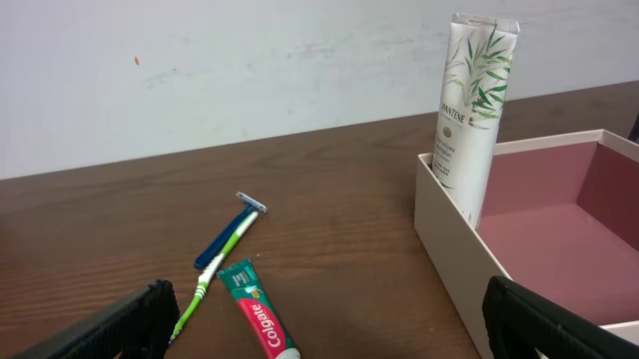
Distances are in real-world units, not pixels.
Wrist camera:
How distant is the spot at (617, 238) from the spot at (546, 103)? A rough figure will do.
About 0.40m.
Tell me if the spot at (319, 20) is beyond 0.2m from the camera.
Yes.
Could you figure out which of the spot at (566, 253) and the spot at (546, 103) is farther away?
The spot at (546, 103).
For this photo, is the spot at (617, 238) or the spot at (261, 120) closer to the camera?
The spot at (617, 238).
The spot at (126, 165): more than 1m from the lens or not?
No.
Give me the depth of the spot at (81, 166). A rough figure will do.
About 0.60m.
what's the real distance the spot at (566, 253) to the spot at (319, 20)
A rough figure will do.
About 0.46m.
